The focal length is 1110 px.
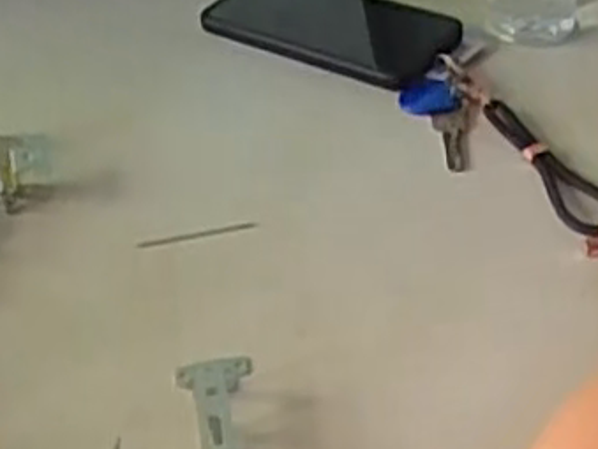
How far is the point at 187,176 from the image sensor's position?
24.98 inches

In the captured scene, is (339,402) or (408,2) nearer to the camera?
(339,402)

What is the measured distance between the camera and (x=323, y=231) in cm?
58.6

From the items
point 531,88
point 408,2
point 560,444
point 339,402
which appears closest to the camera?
point 560,444

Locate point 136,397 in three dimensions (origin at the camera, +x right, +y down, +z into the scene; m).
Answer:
(-0.073, 0.078, 0.508)

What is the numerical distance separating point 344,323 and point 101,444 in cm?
12.4

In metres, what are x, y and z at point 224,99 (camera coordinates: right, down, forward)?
(-0.047, -0.079, 0.700)

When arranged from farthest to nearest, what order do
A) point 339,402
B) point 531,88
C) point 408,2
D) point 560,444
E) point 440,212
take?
point 408,2, point 531,88, point 440,212, point 339,402, point 560,444

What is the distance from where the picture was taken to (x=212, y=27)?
0.74 m

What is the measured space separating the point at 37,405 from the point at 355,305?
6.05 inches

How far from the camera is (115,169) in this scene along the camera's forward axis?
2.066 feet

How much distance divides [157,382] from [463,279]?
155 millimetres

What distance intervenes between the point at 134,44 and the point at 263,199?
0.21m

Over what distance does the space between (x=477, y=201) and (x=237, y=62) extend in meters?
0.21

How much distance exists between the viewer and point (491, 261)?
54.7cm

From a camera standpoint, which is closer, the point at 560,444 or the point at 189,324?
the point at 560,444

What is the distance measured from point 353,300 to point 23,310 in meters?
0.16

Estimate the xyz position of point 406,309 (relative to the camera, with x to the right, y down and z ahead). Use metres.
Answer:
(0.052, 0.041, 0.537)

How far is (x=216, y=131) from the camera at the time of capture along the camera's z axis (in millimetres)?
677

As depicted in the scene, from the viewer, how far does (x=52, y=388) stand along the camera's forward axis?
513 mm

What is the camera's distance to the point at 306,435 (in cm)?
47.6

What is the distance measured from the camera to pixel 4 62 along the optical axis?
2.559 ft

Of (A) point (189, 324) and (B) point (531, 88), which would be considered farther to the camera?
(B) point (531, 88)
